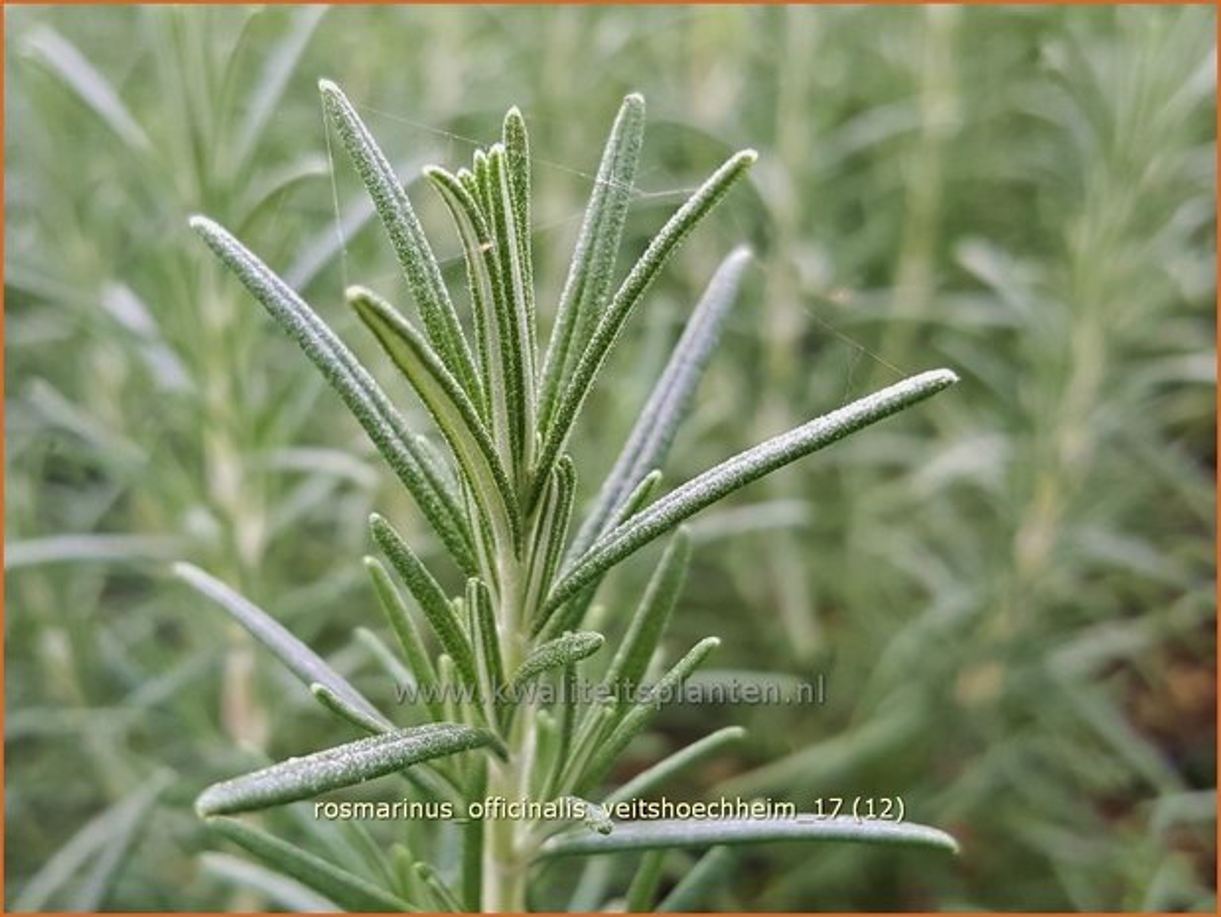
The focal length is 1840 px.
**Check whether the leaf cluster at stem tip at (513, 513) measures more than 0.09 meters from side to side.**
Nope

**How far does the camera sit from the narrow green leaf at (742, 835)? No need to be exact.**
0.12 meters

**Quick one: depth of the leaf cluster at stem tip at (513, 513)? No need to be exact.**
0.12 meters

